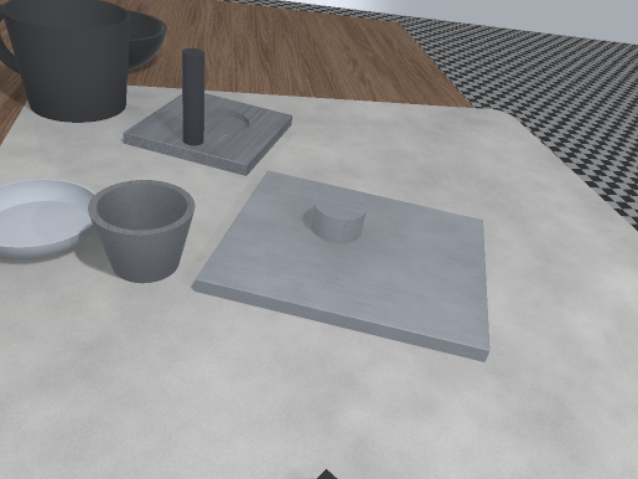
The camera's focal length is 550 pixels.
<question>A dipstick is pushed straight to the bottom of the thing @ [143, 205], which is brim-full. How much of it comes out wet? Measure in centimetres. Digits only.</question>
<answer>3</answer>
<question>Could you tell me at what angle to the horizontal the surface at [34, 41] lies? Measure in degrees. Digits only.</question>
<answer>85</answer>
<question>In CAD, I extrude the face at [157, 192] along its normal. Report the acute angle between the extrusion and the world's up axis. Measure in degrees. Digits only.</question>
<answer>77</answer>
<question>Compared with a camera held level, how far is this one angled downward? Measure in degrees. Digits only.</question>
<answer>36</answer>
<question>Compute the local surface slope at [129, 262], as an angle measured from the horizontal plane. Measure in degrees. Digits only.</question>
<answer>77</answer>
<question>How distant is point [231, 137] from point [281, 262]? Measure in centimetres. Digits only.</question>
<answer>15</answer>
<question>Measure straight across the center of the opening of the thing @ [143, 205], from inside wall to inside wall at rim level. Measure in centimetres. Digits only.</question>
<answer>4</answer>
